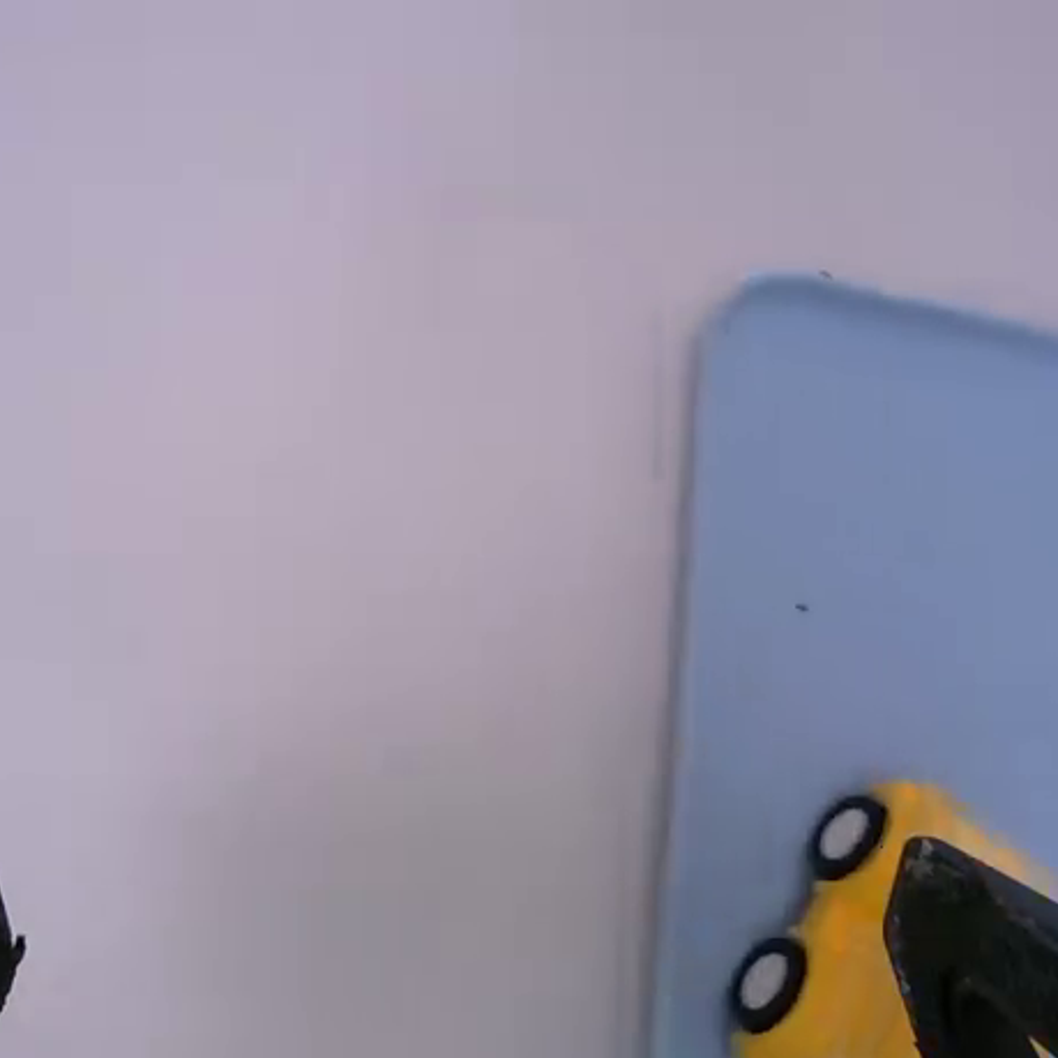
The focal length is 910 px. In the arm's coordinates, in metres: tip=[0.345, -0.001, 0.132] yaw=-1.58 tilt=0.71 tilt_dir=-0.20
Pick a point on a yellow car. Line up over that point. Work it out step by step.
Yellow car: at (821, 1036)
Where the gripper would land: (356, 828)
Gap right in the picture ≈ 0.121 m
Gap up in the picture ≈ -0.054 m
Picture right, in the arm's axes = (cos(yaw), sin(yaw)) = (cos(-1.58), sin(-1.58)) = (-0.009, -1.000)
Picture up, in the arm's axes = (-sin(yaw), cos(yaw)) = (1.000, -0.009)
Move = gap right · picture right + gap up · picture up = 0.121 · (-0.009, -1.000) + (-0.054) · (1.000, -0.009) = (-0.055, -0.121) m
Goal = tip + move = (0.345, -0.001) + (-0.055, -0.121) = (0.290, -0.122) m
Length of the move = √((-0.055)² + (-0.121)²) = 0.133 m
Lined up already (within 0.02 m)? 0.133 ≥ 0.02, so no
